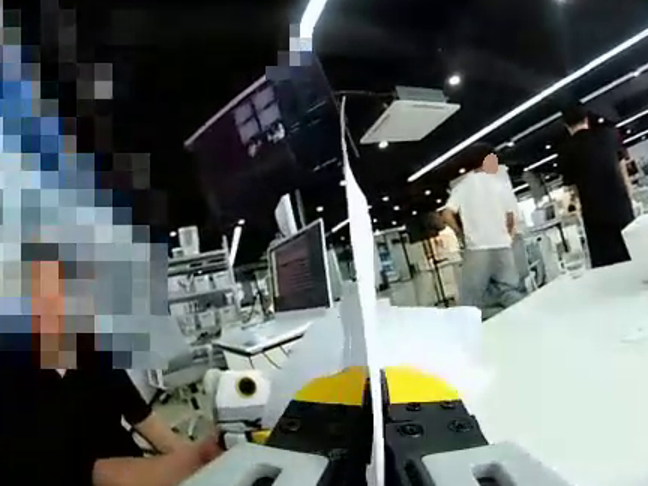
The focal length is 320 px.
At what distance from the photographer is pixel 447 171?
492.1cm

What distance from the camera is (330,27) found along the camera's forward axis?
221.4cm

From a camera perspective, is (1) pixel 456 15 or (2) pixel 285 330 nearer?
(2) pixel 285 330

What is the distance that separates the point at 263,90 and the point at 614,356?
100.5 centimetres

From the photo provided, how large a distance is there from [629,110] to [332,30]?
5.59m

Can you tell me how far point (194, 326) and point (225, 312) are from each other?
0.56 metres

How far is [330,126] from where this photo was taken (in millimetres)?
762

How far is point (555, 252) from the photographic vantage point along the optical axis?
280.8cm

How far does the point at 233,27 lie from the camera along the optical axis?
2033 mm

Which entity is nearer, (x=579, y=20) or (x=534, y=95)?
(x=579, y=20)

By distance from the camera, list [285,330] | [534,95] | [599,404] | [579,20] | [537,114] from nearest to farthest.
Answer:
[599,404] < [285,330] < [579,20] < [534,95] < [537,114]

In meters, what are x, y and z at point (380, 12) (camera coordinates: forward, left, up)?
(2.100, -0.394, 1.920)

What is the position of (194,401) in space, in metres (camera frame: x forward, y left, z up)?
(2.405, 1.203, -1.399)

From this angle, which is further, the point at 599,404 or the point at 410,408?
the point at 599,404

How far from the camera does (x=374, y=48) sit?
2.53m

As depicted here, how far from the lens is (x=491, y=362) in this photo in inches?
19.41

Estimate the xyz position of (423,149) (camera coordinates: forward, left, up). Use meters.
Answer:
(4.670, -1.554, 1.489)

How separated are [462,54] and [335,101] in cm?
288.0

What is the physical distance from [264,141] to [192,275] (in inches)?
178.50

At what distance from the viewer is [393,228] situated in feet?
16.39

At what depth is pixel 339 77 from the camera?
286.7 centimetres

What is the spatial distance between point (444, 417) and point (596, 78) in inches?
213.47

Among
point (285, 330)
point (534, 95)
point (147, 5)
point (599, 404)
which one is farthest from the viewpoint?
point (534, 95)
